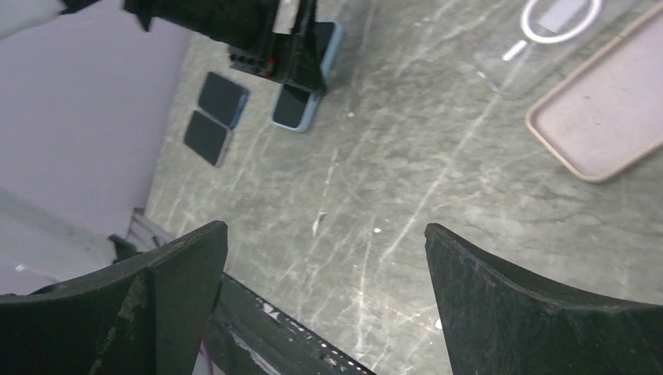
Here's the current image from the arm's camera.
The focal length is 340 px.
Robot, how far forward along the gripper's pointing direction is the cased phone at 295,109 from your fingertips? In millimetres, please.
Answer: 288 mm.
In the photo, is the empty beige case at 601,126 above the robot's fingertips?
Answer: Yes.
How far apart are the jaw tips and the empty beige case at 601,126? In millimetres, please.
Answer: 229 mm.
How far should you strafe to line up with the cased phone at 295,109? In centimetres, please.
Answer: 5.1 cm to the left.
